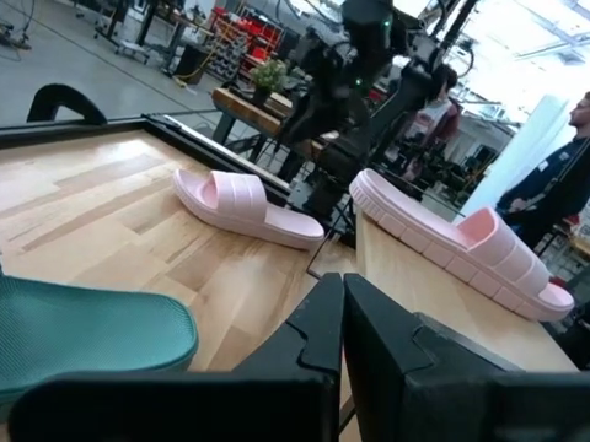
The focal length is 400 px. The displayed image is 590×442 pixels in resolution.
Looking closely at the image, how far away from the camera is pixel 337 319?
75mm

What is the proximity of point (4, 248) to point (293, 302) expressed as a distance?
28.2 centimetres

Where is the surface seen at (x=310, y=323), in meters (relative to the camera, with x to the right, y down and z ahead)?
(0.003, 0.019, 0.073)

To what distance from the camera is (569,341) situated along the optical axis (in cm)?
78.7

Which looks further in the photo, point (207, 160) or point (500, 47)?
point (500, 47)

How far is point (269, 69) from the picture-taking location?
6.678 ft

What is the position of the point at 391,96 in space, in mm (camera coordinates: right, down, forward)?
(143, -185, 583)

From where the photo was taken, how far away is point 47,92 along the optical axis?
23.24 inches

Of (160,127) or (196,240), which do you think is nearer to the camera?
(196,240)

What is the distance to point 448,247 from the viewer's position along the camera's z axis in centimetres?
34.1

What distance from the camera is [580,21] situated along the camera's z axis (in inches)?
146.85

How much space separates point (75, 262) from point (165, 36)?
193.27 inches

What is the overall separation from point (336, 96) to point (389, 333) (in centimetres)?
52.6

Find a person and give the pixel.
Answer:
(562, 160)

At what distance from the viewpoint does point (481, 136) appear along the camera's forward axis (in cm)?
400.5

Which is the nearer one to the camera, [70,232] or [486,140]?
[70,232]

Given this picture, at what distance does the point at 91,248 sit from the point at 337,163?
442mm

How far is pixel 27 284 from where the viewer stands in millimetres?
275
